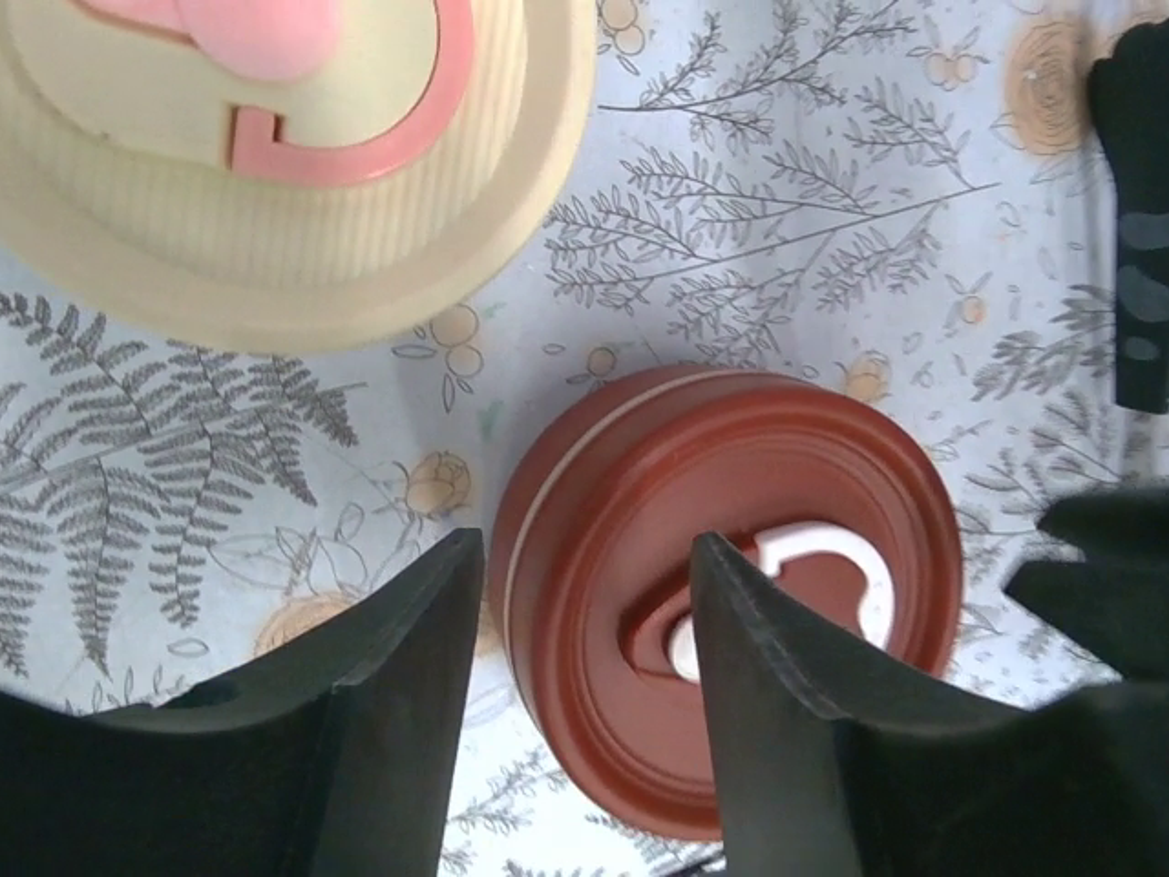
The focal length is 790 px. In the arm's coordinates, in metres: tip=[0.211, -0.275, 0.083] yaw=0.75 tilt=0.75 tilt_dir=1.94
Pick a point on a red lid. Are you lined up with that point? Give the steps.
Red lid: at (695, 452)
Spot straight below the gripper: (553, 514)
Gap right in the image: about 0.028 m
Gap up in the image: about 0.014 m
Image right, in the arm's axes = (cos(yaw), sin(yaw)) = (cos(0.75), sin(0.75)) = (0.732, 0.682)
Image up, in the arm's axes = (-sin(yaw), cos(yaw)) = (-0.682, 0.732)
Move = gap right * image right + gap up * image up = 0.028 * (0.732, 0.682) + 0.014 * (-0.682, 0.732) = (0.011, 0.029) m
Target = tip + move = (0.211, -0.275) + (0.011, 0.029) = (0.222, -0.246) m
Length of the move = sqrt(0.011^2 + 0.029^2) = 0.031 m
Lined up (within 0.02 m)? 0.031 >= 0.02, so no
